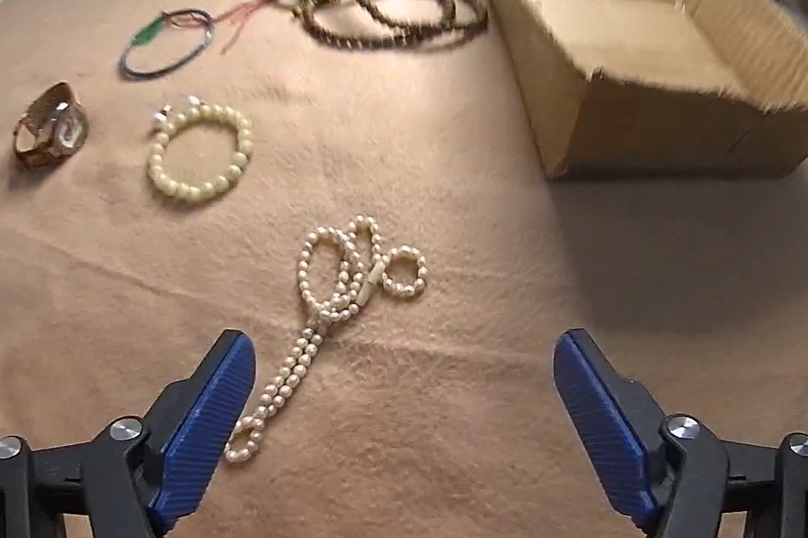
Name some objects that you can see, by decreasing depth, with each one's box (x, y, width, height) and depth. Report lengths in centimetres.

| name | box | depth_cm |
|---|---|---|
| dark cord bracelet | [118, 9, 98, 71] | 28.6 |
| white pearl necklace | [147, 96, 106, 109] | 22.5 |
| brown wristwatch | [13, 82, 76, 86] | 20.9 |
| white pearl necklace | [224, 214, 204, 249] | 17.5 |

